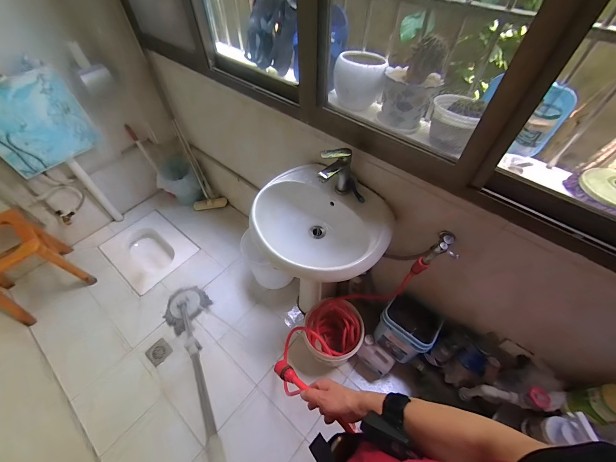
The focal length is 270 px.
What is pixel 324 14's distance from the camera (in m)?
0.672

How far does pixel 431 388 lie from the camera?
1077mm

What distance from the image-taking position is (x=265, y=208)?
889 millimetres

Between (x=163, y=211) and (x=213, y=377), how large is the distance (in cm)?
116.1

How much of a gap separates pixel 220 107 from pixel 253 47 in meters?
0.316

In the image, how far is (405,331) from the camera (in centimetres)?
99.5

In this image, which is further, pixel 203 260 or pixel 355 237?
pixel 203 260

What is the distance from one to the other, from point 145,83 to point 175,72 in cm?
18.9

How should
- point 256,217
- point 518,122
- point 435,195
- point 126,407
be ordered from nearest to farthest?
point 518,122
point 435,195
point 256,217
point 126,407

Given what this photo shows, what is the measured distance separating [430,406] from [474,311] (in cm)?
66.9

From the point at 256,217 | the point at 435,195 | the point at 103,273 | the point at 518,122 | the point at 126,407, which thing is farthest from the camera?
the point at 103,273

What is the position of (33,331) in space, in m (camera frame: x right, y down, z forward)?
(-1.327, 0.487, 1.320)

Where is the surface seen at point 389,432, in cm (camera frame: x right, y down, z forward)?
(12.1, 29.9, 40.6)

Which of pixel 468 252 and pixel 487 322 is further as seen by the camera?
pixel 487 322

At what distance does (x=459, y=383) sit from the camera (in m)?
1.012

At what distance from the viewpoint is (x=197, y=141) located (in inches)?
61.89

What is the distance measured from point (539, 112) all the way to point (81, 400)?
1.916 meters

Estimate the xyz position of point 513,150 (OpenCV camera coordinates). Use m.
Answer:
(0.558, -0.218, 0.741)

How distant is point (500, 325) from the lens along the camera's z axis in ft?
3.001

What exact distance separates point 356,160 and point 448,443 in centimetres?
72.4

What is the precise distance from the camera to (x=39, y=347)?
1282 millimetres

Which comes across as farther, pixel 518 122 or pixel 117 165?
pixel 117 165

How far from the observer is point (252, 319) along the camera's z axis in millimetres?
1402
